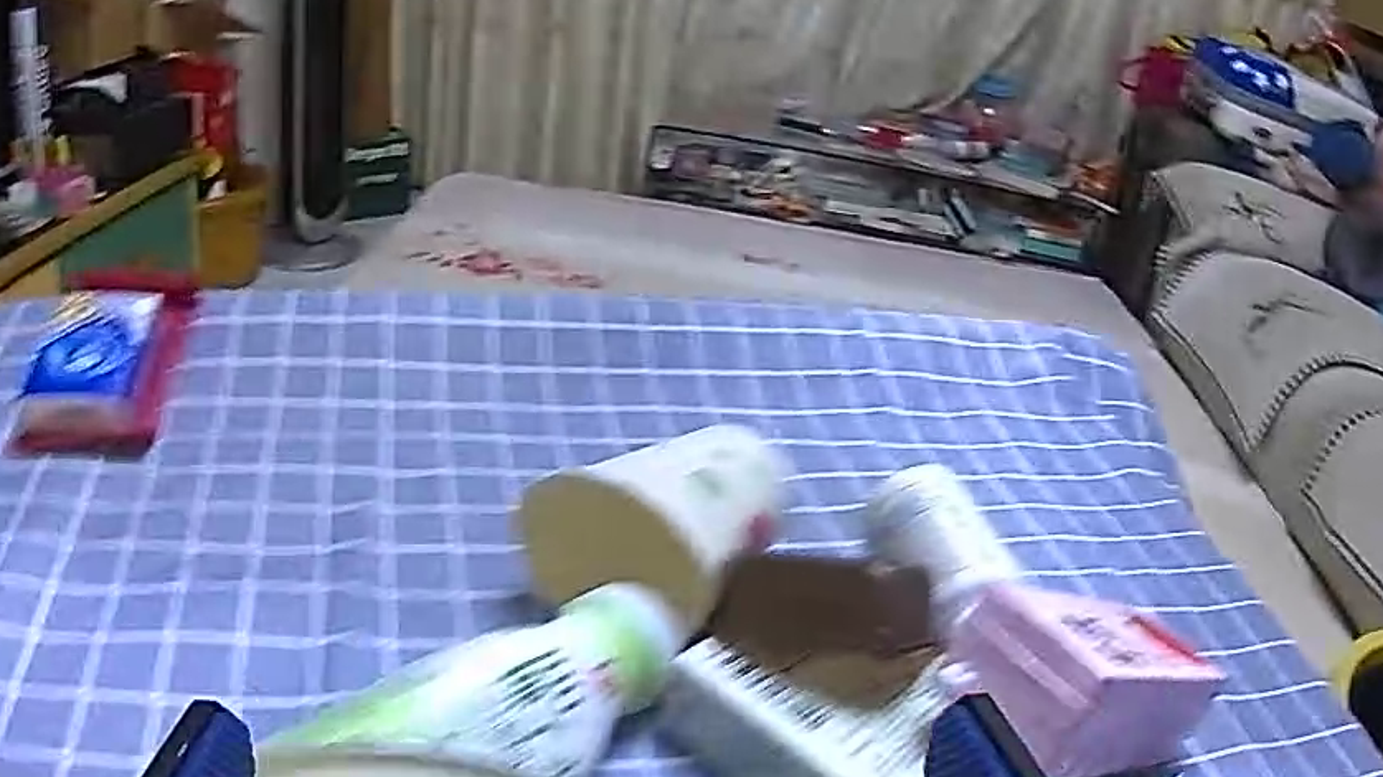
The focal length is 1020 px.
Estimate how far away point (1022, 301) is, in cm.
221.8
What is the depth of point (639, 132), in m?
2.861
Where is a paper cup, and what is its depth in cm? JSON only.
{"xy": [664, 520], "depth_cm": 31.7}
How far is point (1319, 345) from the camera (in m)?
1.463
